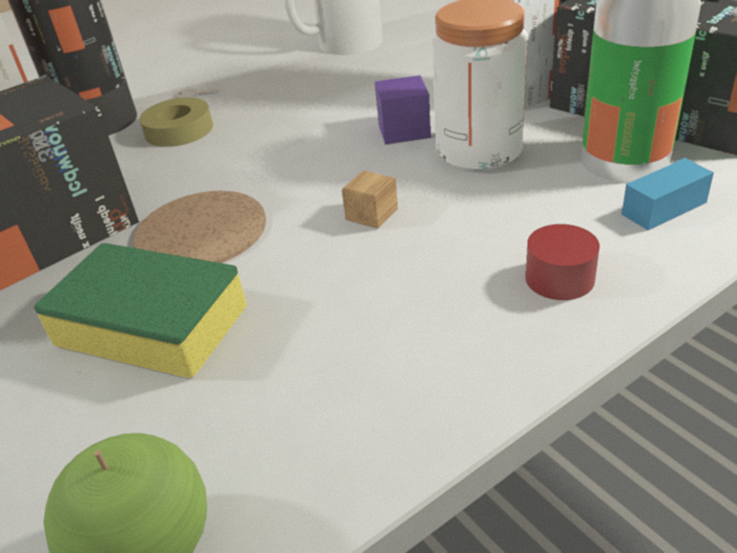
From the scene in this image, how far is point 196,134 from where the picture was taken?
659mm

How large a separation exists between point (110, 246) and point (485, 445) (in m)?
0.280

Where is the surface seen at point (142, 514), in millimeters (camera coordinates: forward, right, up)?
(286, -91, -96)

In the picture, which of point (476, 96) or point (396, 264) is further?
point (476, 96)

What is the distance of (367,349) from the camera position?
0.425 metres

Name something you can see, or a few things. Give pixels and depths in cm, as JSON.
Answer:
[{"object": "sponge", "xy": [144, 308], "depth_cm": 42.1}, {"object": "cube", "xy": [403, 110], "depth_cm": 60.3}, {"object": "cylinder", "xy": [562, 261], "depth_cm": 42.9}, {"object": "block", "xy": [369, 199], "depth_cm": 50.7}]

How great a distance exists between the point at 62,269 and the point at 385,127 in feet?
0.932

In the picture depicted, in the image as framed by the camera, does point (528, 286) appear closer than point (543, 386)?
No

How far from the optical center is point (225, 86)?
0.756m

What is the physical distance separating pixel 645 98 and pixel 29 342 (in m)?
0.447

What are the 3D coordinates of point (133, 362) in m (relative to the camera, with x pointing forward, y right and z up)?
(0.429, -0.143, -0.052)

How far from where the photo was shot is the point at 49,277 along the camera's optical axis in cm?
51.3

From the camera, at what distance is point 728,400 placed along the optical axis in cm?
113.0

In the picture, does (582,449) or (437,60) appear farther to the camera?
(582,449)

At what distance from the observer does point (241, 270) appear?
498 millimetres

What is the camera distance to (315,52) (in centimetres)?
80.6

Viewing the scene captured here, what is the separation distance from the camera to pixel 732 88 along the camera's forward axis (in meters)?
0.528

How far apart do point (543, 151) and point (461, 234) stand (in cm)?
13.4
